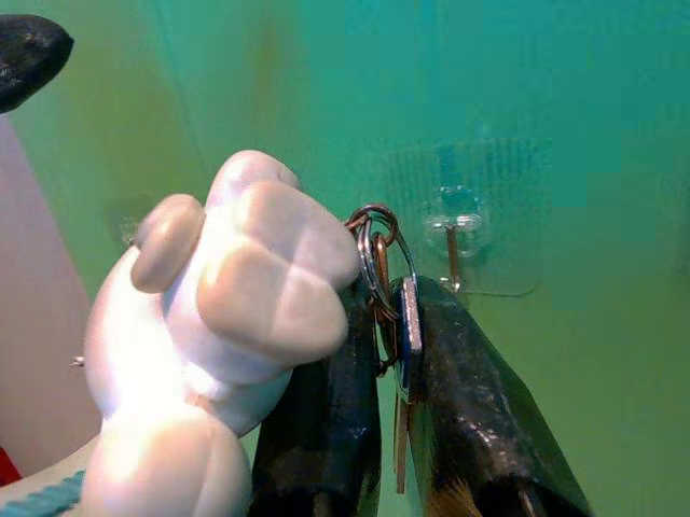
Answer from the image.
camera depth of the spot at [419, 124]: 14.4cm
the spot at [199, 137] or the spot at [453, 344] in front: the spot at [453, 344]
the spot at [252, 109] range from camera: 17.5cm
camera range to the spot at [249, 42]: 16.3cm
measured depth of the spot at [154, 217]: 6.7cm
camera depth of the spot at [363, 178]: 16.2cm
